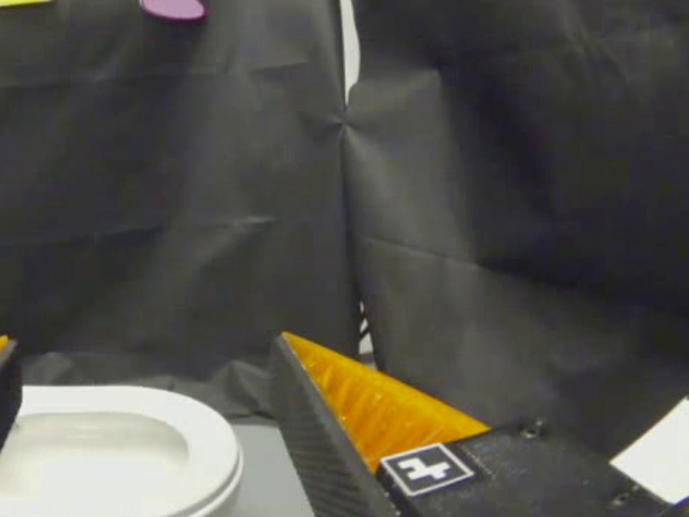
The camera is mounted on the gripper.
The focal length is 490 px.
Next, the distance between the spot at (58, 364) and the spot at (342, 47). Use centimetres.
~109.1 cm
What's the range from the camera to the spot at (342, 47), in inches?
~38.2 in
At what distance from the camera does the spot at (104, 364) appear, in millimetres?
~1100 mm
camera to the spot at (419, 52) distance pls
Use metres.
~0.759 m
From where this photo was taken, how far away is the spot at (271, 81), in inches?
~39.0 in
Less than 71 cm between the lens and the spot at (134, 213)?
no
